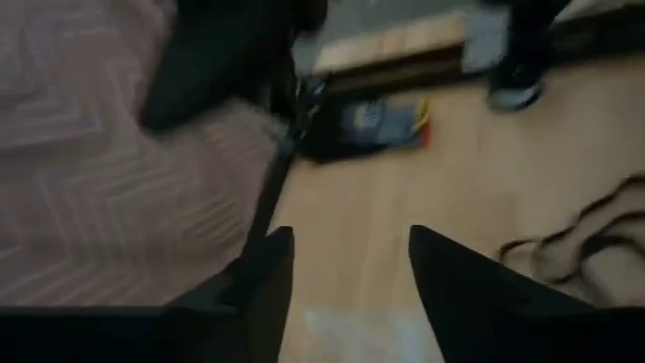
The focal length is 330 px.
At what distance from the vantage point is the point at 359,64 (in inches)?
24.45

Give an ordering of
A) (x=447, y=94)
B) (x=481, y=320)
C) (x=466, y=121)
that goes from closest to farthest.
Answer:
(x=481, y=320)
(x=466, y=121)
(x=447, y=94)

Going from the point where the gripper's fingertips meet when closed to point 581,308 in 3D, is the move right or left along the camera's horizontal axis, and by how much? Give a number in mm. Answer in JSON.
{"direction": "right", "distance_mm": 39}

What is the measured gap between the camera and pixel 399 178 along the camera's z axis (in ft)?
1.488

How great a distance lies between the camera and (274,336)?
0.266 ft

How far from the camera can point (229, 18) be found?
130mm

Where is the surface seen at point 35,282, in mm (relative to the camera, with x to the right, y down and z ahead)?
(-665, 227, 744)

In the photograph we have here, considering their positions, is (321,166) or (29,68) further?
(29,68)

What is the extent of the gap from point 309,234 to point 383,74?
0.307 metres

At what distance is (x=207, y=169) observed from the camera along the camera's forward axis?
46.45 inches

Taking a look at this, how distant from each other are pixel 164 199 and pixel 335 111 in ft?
2.381

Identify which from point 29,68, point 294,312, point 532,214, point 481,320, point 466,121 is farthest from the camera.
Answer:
point 29,68

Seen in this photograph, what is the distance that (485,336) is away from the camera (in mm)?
66

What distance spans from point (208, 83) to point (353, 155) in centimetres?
38.8

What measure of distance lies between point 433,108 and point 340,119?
0.490 ft

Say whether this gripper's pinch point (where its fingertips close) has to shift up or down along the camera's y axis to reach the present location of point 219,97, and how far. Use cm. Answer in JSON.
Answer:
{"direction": "up", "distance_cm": 5.6}

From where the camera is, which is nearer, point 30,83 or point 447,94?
point 447,94

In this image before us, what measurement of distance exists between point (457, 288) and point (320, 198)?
16.84 inches

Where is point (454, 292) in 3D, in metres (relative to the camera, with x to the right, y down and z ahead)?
(0.031, 0.026, 0.077)

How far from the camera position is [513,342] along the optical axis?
58 millimetres

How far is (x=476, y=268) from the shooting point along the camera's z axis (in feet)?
0.245

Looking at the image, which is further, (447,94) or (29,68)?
(29,68)

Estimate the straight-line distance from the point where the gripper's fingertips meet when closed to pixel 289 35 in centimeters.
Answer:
10.3

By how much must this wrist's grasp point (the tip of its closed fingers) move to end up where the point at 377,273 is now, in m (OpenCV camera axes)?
(0.054, 0.089, 0.287)

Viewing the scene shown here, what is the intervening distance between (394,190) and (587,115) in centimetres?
24.0

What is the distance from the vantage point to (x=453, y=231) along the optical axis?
381mm

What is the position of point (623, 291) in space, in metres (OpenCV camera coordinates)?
(0.261, 0.094, 0.283)
